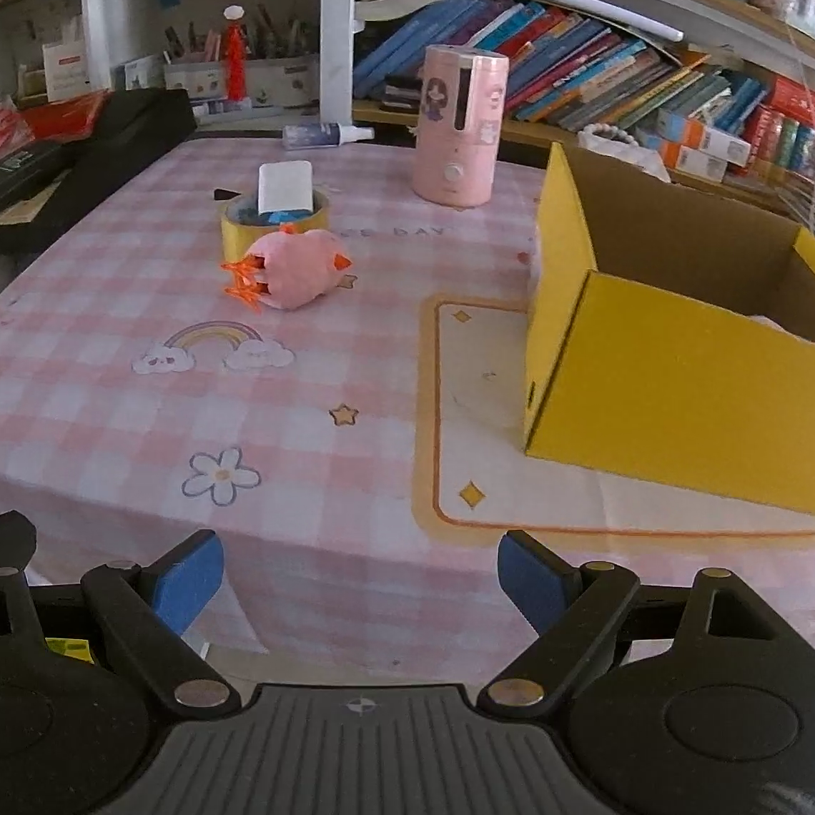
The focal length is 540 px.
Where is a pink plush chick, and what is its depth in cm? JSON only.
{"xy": [291, 267], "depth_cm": 34.5}
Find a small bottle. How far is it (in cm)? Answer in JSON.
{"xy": [299, 134], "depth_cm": 61.1}
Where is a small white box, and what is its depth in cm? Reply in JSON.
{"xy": [64, 60], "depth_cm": 67.3}
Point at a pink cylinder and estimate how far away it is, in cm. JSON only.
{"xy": [466, 83], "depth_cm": 41.6}
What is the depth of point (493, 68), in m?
0.413
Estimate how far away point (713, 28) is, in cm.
55.2
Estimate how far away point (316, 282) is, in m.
0.358
